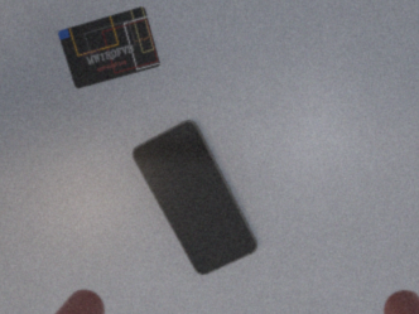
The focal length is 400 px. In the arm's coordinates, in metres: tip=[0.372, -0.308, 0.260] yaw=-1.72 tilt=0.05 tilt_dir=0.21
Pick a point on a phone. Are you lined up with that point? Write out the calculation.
Phone: at (195, 197)
Where the gripper would land: (246, 180)
Gap right in the image ≈ -0.051 m
Gap up in the image ≈ -0.016 m
Image right, in the arm's axes = (cos(yaw), sin(yaw)) = (cos(-1.72), sin(-1.72)) = (-0.149, -0.989)
Image up, in the arm's axes = (-sin(yaw), cos(yaw)) = (0.989, -0.149)
Move = gap right × image right + gap up × image up = -0.051 × (-0.149, -0.989) + (-0.016) × (0.989, -0.149) = (-0.008, 0.053) m
Goal = tip + move = (0.372, -0.308) + (-0.008, 0.053) = (0.364, -0.255) m
Length of the move = √((-0.008)² + 0.053²) = 0.054 m
Lined up (within 0.02 m)? 0.054 ≥ 0.02, so no
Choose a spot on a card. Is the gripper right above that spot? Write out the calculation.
Card: at (109, 47)
Where the gripper would land: (246, 180)
Gap right in the image ≈ -0.128 m
Gap up in the image ≈ 0.126 m
Image right, in the arm's axes = (cos(yaw), sin(yaw)) = (cos(-1.72), sin(-1.72)) = (-0.149, -0.989)
Image up, in the arm's axes = (-sin(yaw), cos(yaw)) = (0.989, -0.149)
Move = gap right × image right + gap up × image up = -0.128 × (-0.149, -0.989) + 0.126 × (0.989, -0.149) = (0.144, 0.108) m
Goal = tip + move = (0.372, -0.308) + (0.144, 0.108) = (0.516, -0.200) m
Length of the move = √(0.144² + 0.108²) = 0.180 m
Lined up (within 0.02 m)? 0.180 ≥ 0.02, so no
